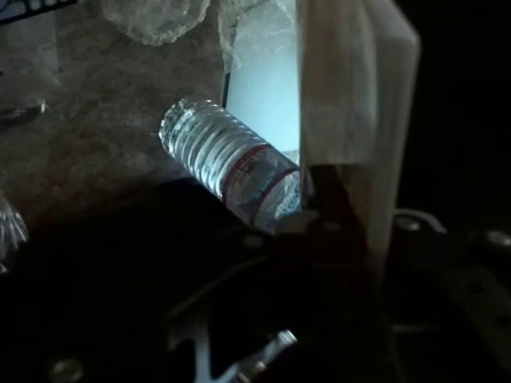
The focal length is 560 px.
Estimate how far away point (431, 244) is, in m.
0.120
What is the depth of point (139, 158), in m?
0.499
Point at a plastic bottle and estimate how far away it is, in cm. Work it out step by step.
Position in the image: (234, 163)
Edges: (209, 189), (253, 132)
Span in the image = √((253 − 209)² + (189 − 132)²) = 72 px
Real span ≈ 6.1 cm
Depth = focal length × real span / span in the image = 560 × 6.1 / 72 = 47.4 cm
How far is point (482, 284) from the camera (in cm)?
9.7
